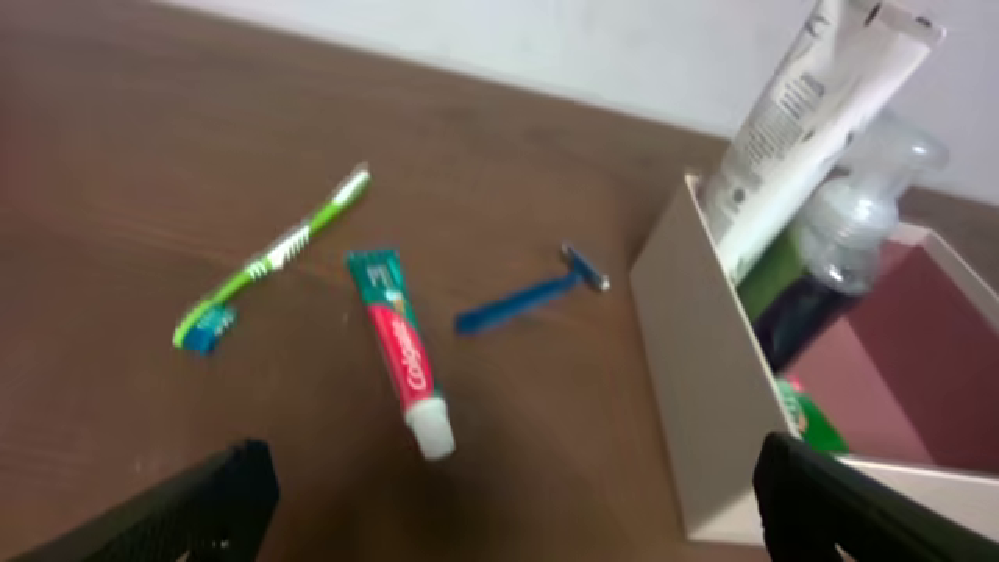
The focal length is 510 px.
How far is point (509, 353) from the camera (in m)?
0.305
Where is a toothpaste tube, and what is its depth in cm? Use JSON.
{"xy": [376, 267], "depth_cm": 31.4}
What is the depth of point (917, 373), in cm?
33.8
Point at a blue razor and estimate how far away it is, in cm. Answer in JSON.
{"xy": [490, 314], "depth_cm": 31.6}
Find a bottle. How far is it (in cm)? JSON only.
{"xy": [814, 275], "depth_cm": 27.4}
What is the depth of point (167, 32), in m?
0.482
